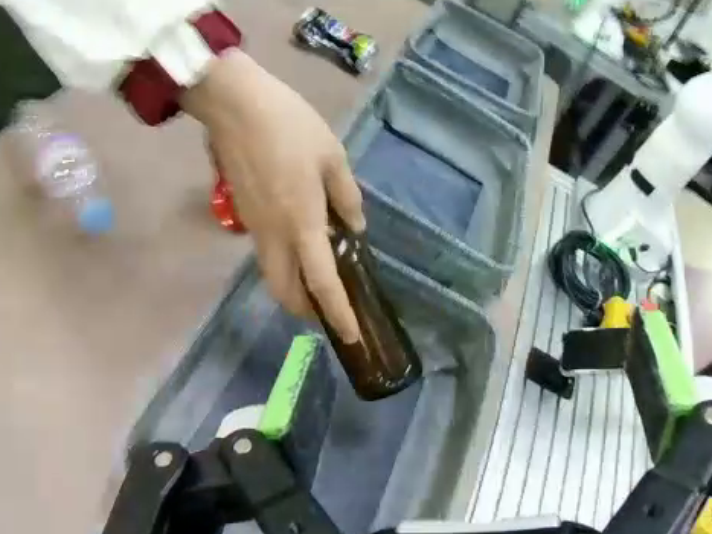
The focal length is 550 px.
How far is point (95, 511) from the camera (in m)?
0.32
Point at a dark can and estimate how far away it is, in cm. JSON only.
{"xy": [320, 32], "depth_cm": 81.6}
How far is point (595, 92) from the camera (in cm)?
241.0
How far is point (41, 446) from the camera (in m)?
0.33
